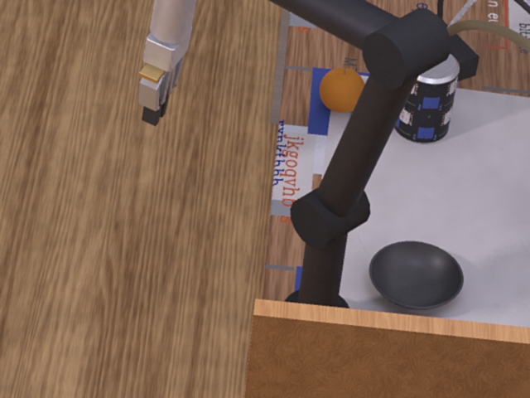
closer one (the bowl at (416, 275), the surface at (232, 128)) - the bowl at (416, 275)
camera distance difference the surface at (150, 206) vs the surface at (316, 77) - 0.90 m
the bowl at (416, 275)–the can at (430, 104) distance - 0.26 m
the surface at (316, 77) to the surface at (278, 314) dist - 0.99 m
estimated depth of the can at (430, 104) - 2.63 m
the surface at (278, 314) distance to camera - 1.82 m
